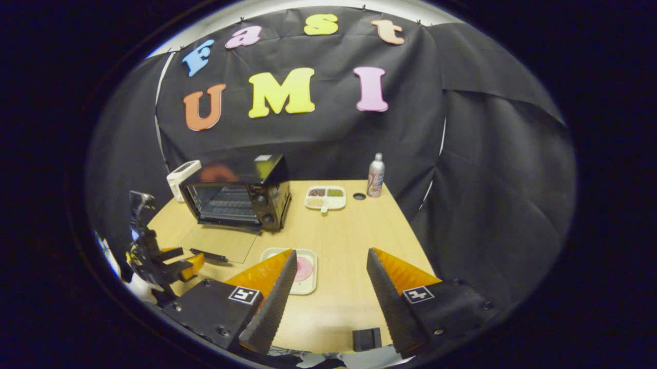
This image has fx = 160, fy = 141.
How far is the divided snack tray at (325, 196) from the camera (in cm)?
61.3
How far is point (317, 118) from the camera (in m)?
0.75
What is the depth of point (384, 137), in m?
0.80
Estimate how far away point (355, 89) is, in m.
0.68
